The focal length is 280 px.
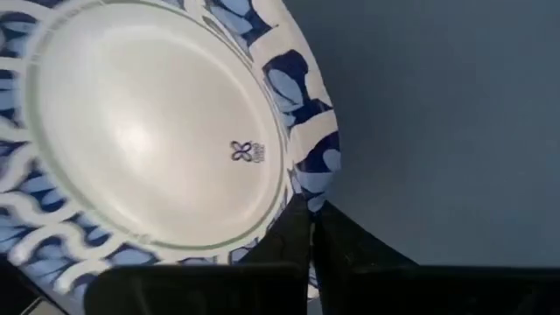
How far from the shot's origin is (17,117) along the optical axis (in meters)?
0.151

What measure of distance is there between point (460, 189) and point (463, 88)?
0.053m

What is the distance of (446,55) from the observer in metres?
0.116

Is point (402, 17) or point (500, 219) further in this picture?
point (500, 219)

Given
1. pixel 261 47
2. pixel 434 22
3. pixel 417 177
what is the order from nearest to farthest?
pixel 261 47, pixel 434 22, pixel 417 177

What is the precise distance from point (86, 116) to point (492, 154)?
21.3 cm

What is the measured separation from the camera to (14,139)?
0.152 metres

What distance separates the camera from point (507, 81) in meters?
0.116

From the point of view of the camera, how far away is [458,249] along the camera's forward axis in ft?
0.525

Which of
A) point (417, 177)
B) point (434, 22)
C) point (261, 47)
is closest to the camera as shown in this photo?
point (261, 47)

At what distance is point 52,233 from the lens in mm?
159

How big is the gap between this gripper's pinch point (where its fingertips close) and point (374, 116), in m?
0.058

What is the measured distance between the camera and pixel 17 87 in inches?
5.76

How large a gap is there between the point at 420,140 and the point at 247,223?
9.7 cm

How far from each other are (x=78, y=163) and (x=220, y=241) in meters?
0.097

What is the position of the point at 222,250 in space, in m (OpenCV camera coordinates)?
(-0.033, 0.051, 0.156)

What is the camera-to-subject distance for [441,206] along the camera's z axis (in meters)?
0.150

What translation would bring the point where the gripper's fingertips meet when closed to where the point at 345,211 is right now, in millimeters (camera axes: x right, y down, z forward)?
(26, 12, 54)

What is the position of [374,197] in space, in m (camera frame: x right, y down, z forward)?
(0.051, 0.021, 0.155)

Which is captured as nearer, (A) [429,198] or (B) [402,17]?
(B) [402,17]

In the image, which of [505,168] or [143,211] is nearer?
[505,168]

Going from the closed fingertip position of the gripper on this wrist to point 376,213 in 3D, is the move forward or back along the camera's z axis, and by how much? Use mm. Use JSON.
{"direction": "forward", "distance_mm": 51}

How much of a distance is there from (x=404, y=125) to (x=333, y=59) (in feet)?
0.149

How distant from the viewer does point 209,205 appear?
162 millimetres

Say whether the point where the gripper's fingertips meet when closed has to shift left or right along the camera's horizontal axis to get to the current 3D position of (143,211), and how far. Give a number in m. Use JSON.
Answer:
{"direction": "left", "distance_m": 0.095}

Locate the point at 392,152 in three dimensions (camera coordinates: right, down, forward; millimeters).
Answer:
(55, -3, 141)
